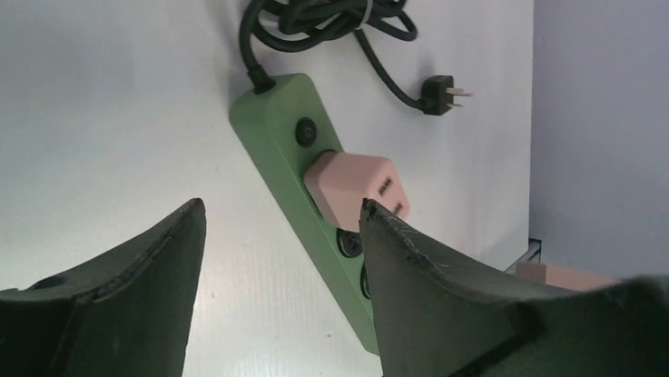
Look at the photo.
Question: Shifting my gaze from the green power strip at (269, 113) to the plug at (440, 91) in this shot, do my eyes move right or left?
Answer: right

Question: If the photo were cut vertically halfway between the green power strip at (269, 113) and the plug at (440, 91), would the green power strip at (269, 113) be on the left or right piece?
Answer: left

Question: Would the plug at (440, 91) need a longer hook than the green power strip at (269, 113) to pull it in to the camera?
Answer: yes

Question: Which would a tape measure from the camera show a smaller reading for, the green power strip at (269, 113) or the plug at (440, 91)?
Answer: the green power strip

